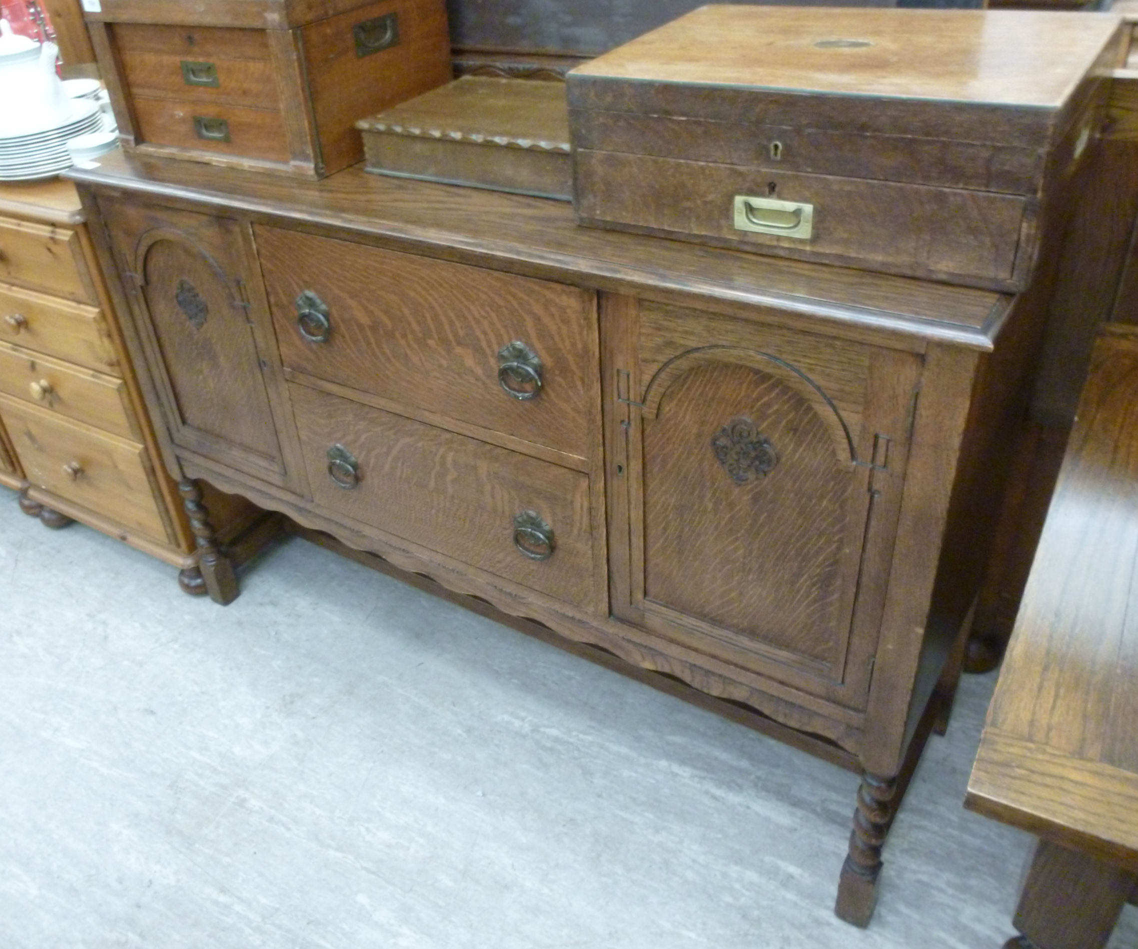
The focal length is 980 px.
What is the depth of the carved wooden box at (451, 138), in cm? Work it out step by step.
Opposite edges: (355, 124), (569, 141)
Actual span ≈ 30.2 cm
Span in pixels = sqrt((569 - 355)^2 + (141 - 124)^2) = 215 px
Depth = focal length * actual span / span in pixels = 980 * 30.2 / 215 = 137.7 cm
